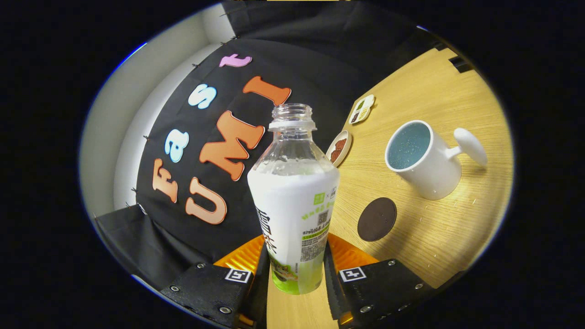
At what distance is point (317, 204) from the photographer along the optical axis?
0.268 feet

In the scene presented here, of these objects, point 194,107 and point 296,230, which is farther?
point 194,107

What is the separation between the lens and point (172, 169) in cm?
76.8

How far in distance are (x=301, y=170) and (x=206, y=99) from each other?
1.082 meters

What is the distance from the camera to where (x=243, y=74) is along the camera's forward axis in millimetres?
787

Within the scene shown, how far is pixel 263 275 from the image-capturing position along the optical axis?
0.076 m

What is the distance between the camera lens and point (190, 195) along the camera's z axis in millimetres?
773

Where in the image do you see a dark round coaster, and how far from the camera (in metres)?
(376, 219), 0.229 metres

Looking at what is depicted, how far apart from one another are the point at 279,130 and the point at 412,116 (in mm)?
349

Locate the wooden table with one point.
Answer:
[438, 237]

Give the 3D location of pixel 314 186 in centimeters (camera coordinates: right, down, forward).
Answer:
(0.9, 1.0, 7.7)

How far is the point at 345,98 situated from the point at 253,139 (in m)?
0.634

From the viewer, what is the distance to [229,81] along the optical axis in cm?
78.3

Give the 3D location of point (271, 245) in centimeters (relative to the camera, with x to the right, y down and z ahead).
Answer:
(-1.8, 6.3, 9.7)

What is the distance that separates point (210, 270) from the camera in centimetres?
6.0

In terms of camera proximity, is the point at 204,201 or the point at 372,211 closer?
the point at 372,211

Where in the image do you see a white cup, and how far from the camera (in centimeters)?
[423, 157], 9.2 centimeters

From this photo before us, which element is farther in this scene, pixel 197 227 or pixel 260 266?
pixel 197 227

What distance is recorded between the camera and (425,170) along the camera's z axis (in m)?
0.098

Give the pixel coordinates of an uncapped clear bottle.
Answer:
[295, 201]

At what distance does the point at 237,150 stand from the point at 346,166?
1.895 feet
